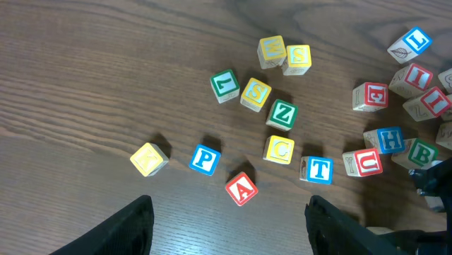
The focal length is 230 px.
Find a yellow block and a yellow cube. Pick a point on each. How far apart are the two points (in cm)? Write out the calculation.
Yellow block: at (299, 52), depth ≈ 29.9 cm
Yellow cube: at (256, 92), depth ≈ 29.1 cm
Gap across the image ≈ 7.8 cm
Depth gap = 29.9 − 29.1 = 0.8 cm
Total distance = √(gap across the image² + depth gap²) = √(7.8² + 0.8²) = 7.8 cm
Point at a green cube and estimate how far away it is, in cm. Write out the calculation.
Location: (281, 117)
Edges: (270, 111), (294, 120)
Span in pixels = √((294 − 270)² + (120 − 111)²) = 26 px
Actual span ≈ 3.1 cm
Distance = focal length × actual span / span in pixels = 230 × 3.1 / 26 = 27.4 cm
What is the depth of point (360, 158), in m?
0.278
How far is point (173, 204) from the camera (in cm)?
29.8
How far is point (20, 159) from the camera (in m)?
0.307
